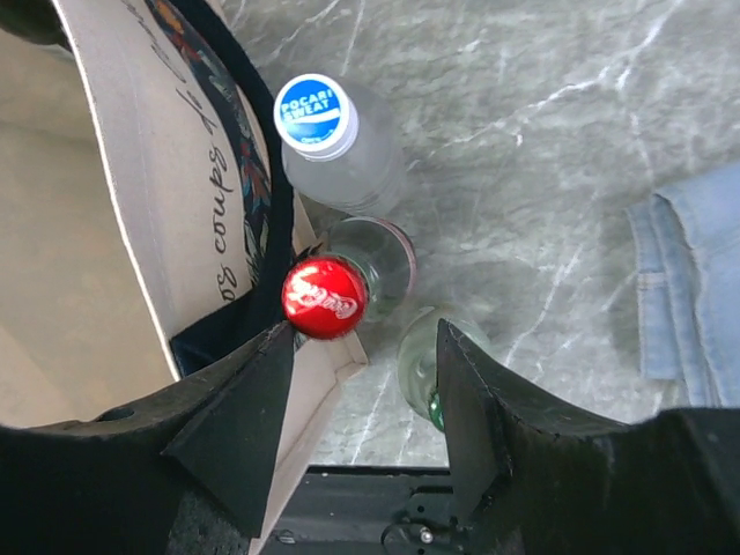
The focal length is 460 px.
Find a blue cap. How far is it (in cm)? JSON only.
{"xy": [315, 110], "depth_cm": 17.4}
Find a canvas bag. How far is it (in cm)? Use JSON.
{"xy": [96, 305], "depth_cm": 32.6}
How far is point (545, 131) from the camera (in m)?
0.37
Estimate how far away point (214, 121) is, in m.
0.21
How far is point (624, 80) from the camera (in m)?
0.36
